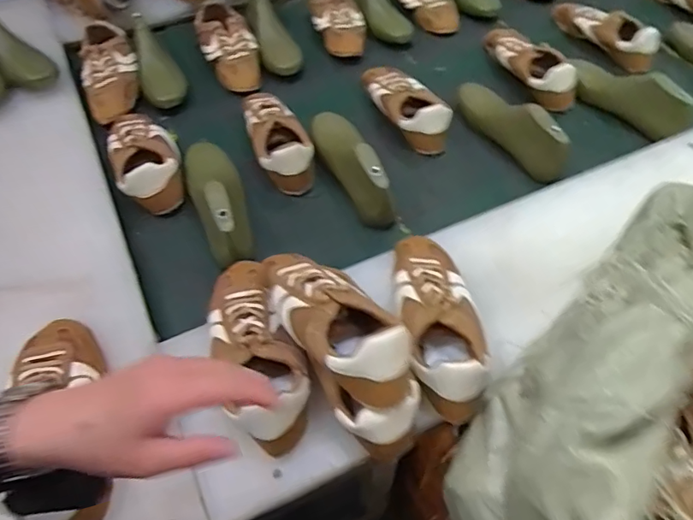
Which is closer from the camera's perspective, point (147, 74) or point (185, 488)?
point (185, 488)

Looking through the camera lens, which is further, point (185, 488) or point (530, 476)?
point (185, 488)

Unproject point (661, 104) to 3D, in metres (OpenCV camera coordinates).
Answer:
(0.571, -0.281, 0.955)

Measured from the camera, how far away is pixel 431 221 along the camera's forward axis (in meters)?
1.003

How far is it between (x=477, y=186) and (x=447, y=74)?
37.4 centimetres

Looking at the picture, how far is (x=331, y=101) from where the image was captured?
3.416ft

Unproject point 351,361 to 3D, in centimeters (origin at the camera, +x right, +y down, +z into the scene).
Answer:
(0.5, 10.0, 52.0)

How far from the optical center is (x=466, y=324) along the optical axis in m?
0.635

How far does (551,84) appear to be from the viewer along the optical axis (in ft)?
3.383

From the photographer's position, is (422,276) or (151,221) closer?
(422,276)

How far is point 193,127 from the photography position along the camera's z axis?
3.329 ft

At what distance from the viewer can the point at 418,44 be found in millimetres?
1205

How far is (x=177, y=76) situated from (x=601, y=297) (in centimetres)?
88.9

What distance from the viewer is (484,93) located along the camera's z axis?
36.90 inches

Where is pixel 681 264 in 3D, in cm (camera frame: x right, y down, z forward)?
(32.9, 0.5, 51.9)

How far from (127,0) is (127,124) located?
14.55 inches

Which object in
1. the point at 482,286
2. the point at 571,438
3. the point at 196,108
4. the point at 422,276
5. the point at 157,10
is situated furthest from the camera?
the point at 157,10

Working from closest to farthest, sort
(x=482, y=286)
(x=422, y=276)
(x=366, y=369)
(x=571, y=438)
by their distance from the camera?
(x=571, y=438), (x=366, y=369), (x=422, y=276), (x=482, y=286)

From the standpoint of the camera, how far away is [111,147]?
2.907 ft

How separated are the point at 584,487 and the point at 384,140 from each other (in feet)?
2.405

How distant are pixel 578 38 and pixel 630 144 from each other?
34.5 cm

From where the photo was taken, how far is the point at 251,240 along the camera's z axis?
0.815 metres

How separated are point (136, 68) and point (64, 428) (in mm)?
897
